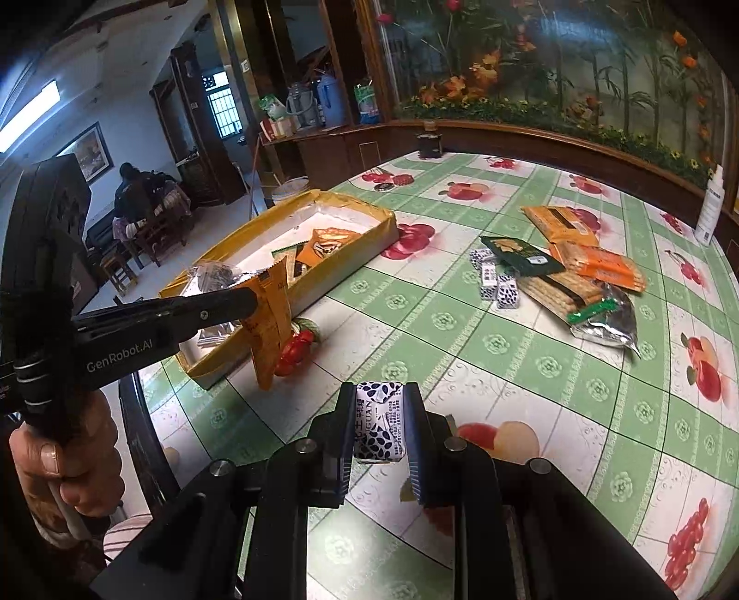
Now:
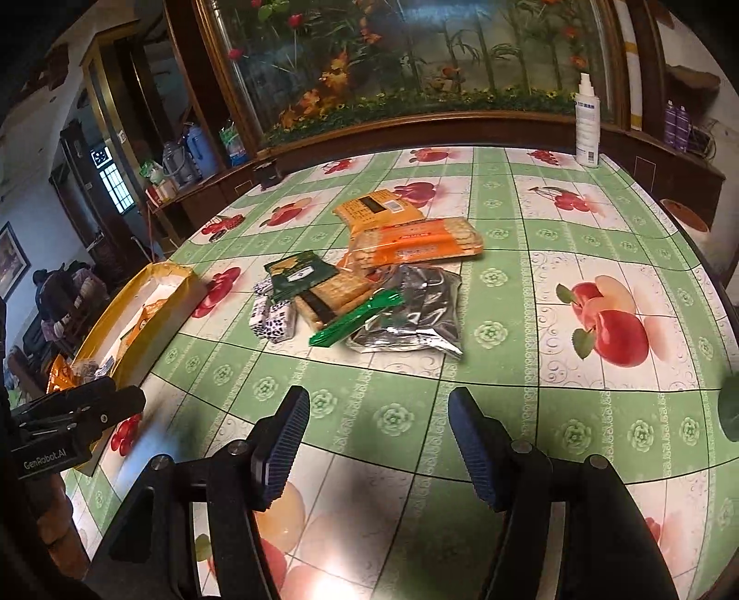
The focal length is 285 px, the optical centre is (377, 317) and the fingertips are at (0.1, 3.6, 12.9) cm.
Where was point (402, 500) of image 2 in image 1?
[601, 446]
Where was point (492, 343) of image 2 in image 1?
[647, 357]
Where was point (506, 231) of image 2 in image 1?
[652, 280]
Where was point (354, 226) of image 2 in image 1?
[554, 233]
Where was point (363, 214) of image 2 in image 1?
[559, 225]
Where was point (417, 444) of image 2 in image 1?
[610, 410]
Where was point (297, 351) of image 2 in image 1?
[523, 321]
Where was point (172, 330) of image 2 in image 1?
[360, 263]
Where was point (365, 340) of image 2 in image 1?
[586, 329]
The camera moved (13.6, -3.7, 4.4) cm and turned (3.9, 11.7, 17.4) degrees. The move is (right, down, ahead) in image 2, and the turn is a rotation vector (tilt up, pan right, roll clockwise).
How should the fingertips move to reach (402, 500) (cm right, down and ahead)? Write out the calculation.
Match in image 1: (601, 446)
Lens distortion: too large to triangulate
Estimated depth ≈ 12.0 cm
Right of the camera ≈ 1.3 cm
Down from the camera ≈ 9.1 cm
Offset = (right, down, depth) - fingertips = (1.3, 9.1, 12.0) - (0.1, 3.6, 12.9) = (1.2, 5.5, -0.9) cm
Between the fingers? no
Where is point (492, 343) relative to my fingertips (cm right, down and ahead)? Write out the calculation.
Match in image 1: (647, 357)
Lens distortion: too large to triangulate
Estimated depth ≈ 17.1 cm
Right of the camera ≈ 7.3 cm
Down from the camera ≈ 1.6 cm
Offset = (right, down, depth) - fingertips = (7.3, 1.6, 17.1) - (0.1, 3.6, 12.9) = (7.2, -2.0, 4.2) cm
Between the fingers? no
